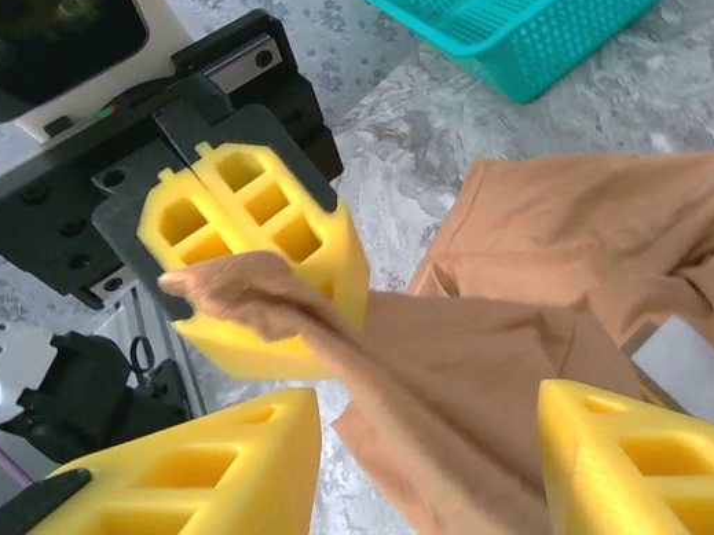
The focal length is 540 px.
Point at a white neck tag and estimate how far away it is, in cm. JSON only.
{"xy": [688, 372], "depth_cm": 30.8}
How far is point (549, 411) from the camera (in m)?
0.086
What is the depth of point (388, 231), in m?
0.547
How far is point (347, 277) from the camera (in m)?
0.135
